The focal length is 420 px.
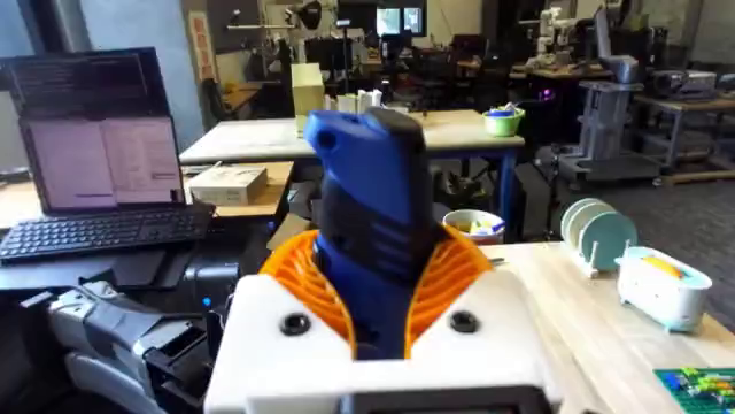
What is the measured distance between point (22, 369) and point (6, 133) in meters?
1.252

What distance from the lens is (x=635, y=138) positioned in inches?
145.75

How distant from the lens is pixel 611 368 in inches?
22.58

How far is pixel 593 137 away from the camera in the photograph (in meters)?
3.311

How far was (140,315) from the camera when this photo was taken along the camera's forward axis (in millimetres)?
415

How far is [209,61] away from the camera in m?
2.964

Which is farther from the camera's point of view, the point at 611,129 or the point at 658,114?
the point at 658,114

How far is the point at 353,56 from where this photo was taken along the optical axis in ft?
13.895

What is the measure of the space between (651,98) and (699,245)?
1.559m

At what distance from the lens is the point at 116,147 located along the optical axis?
3.357ft

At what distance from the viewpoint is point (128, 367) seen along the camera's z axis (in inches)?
16.17

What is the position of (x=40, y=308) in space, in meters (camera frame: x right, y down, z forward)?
(-0.357, 0.116, 0.452)

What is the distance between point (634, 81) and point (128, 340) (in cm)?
372.2

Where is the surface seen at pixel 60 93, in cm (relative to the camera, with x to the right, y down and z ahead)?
(-75.4, -26.0, 101.3)

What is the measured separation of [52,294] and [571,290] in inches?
29.51

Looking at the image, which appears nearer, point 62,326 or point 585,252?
point 62,326

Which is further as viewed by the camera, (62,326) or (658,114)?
(658,114)
